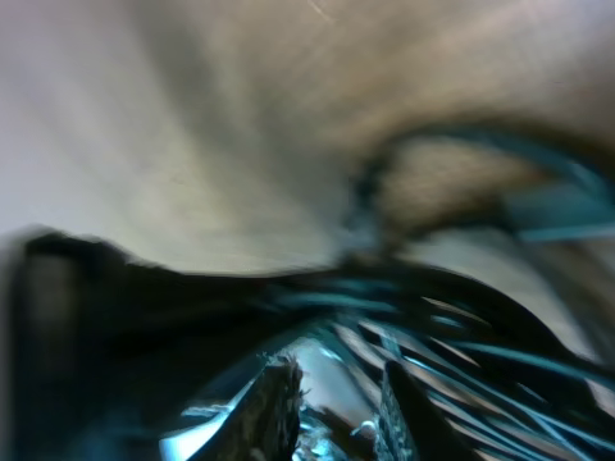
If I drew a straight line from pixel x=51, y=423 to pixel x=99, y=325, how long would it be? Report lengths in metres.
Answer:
Approximately 0.026 m
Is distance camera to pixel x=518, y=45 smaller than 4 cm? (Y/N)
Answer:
N
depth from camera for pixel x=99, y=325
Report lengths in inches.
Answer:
Approximately 4.9 in
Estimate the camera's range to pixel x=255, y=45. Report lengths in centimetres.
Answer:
Approximately 13.4 cm
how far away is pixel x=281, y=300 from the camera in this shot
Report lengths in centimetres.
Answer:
Approximately 14.2 cm
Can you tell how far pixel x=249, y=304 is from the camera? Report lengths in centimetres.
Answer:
Approximately 13.9 cm
